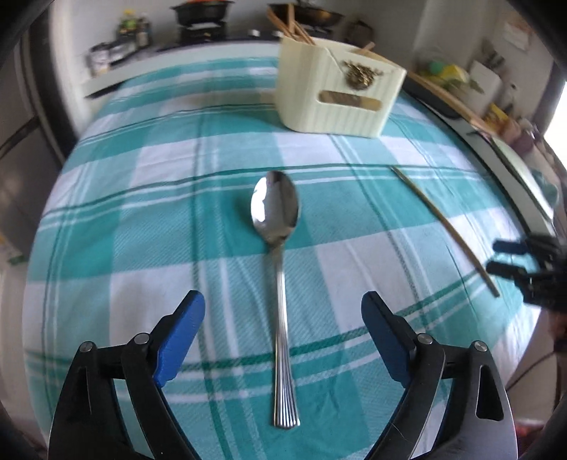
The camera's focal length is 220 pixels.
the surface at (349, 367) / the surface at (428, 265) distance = 129 mm.
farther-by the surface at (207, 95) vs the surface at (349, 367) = 198 mm.
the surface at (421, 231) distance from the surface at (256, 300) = 189 mm.
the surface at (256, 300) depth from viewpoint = 152 mm.
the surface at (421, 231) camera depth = 208 mm.
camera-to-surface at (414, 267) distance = 180 mm.
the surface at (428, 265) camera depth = 184 mm.
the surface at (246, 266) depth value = 166 mm.
